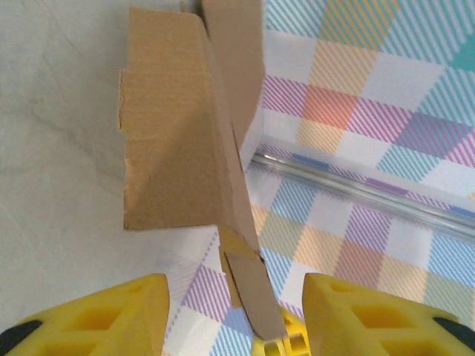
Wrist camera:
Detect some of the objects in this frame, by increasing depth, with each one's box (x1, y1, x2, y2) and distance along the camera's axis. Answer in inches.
checkered cloth: [264, 0, 475, 205]; 17.7 in
metal rod: [252, 150, 475, 243]; 24.4 in
checkered cloth: [163, 166, 475, 356]; 26.0 in

